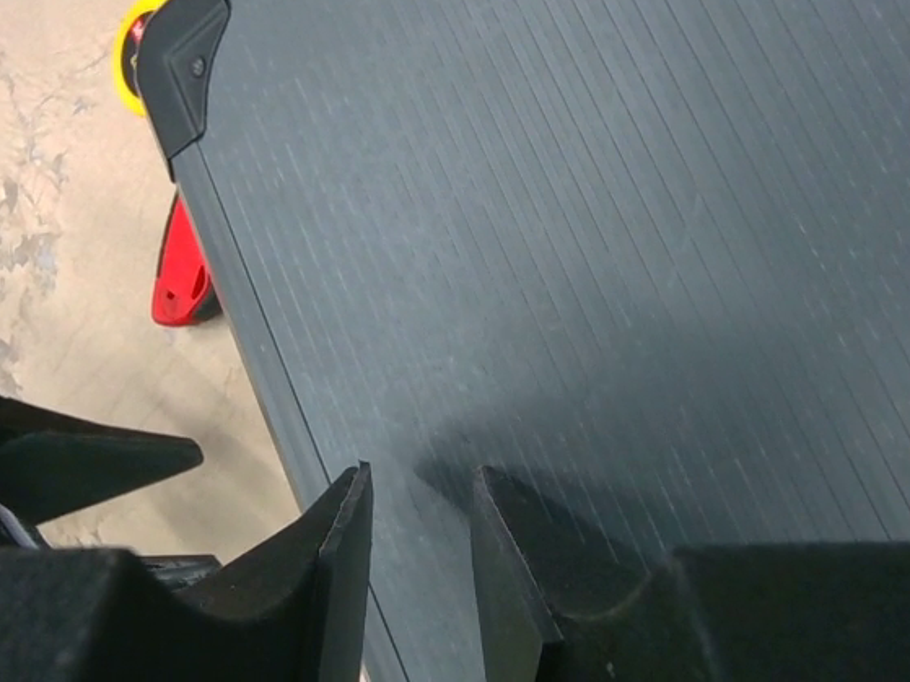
> Is the red utility knife at pixel (183, 295) on the left or right of the gripper as seen in the photo?
Left
> How far in front of the tool tip does the red utility knife at pixel (183, 295) sit along the gripper's axis, ignoring sideways offset, in inches?
Roughly 6.2 inches
